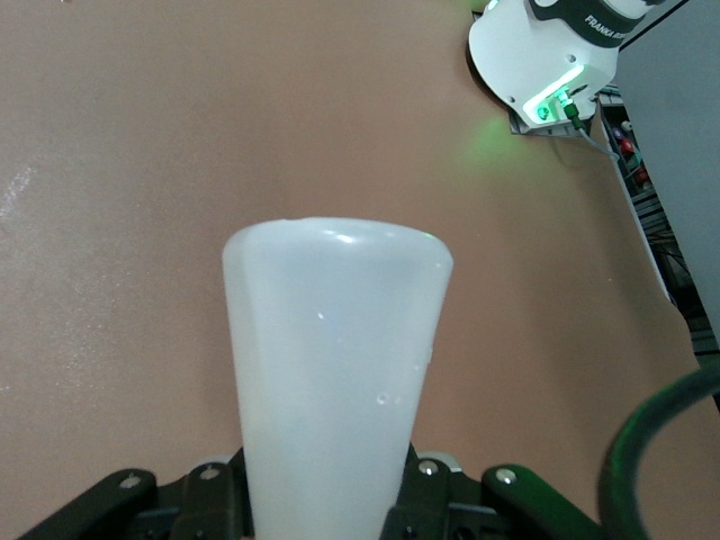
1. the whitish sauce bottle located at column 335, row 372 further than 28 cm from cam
No.
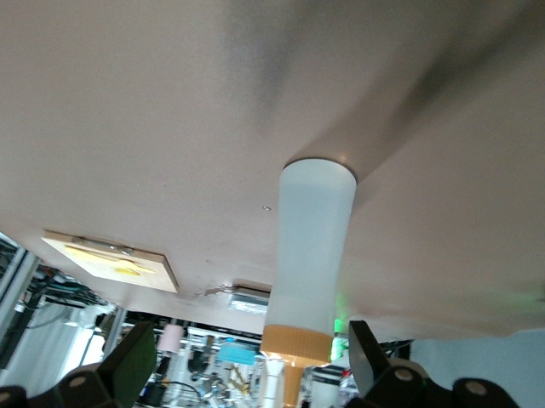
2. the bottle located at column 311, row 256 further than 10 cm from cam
Yes.
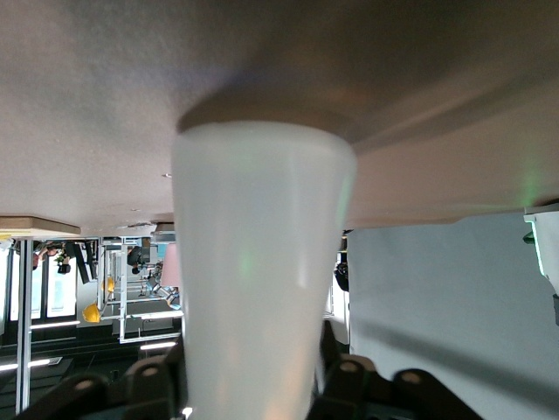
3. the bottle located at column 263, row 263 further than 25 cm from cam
No.
